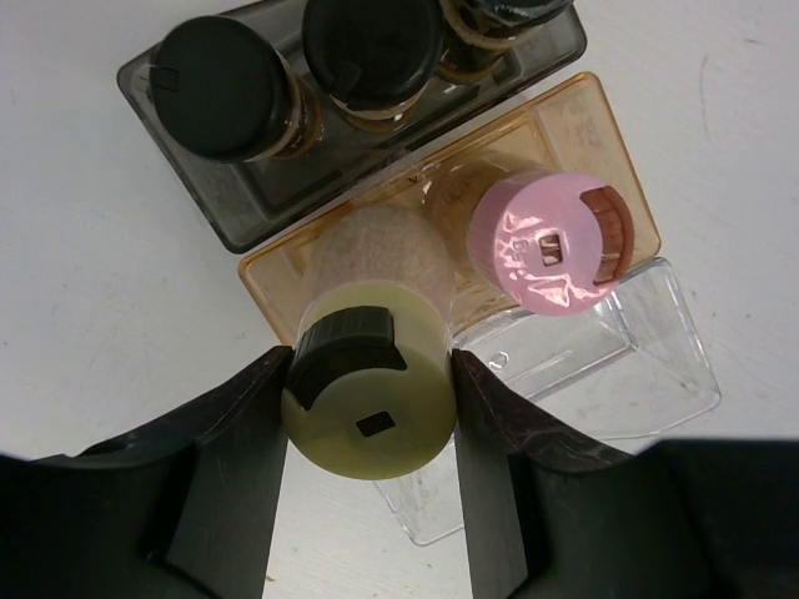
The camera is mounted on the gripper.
[INFO] forward reach from the jaw tips to the pink-capped jar at [549, 243] (meters): 0.03
[INFO] sideways alignment to the black-capped jars (meters): 0.05 left
[INFO] forward gap from the fingertips along the approach axis to the black-capped jars (meters): 0.06
[INFO] the pink-capped jar at [549, 243] lateral side relative to the gripper: right
[INFO] the pale yellow jar at [375, 431] separation from fingertips (meters): 0.03
